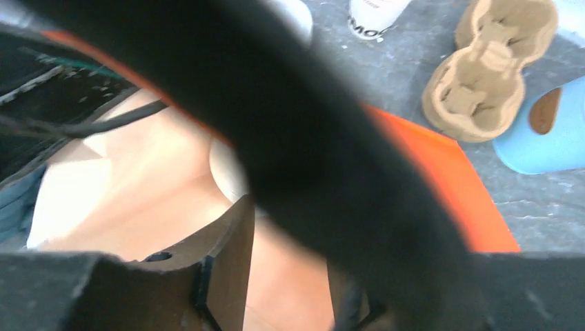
Question: What is the depth value of the blue container seen at x=539, y=147? Report lengths in cm.
Answer: ~36.1 centimeters

Question: From the jaws, how far left or right is the blue container seen at x=539, y=147? Report lengths in cm.
Answer: Right 30.5 centimeters

